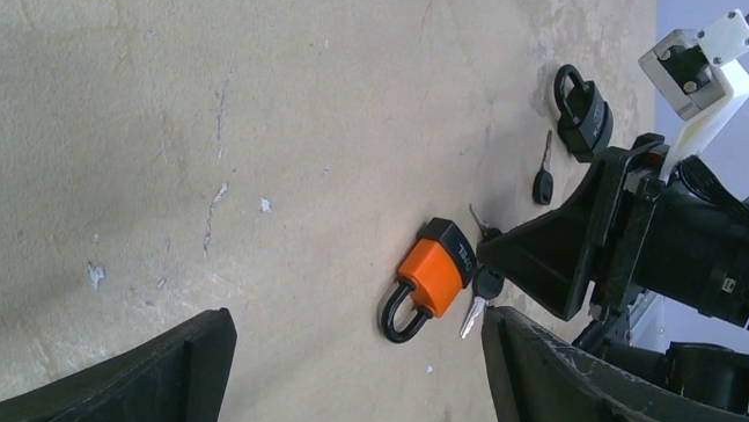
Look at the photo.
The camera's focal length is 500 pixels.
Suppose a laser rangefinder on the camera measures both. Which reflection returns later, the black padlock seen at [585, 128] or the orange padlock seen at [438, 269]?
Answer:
the black padlock
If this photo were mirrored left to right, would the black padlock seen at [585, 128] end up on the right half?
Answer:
no
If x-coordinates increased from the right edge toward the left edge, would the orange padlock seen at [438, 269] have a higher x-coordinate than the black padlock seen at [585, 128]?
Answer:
yes
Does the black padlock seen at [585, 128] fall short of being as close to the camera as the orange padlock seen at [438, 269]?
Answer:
yes
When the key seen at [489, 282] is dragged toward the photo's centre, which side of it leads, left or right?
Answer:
left
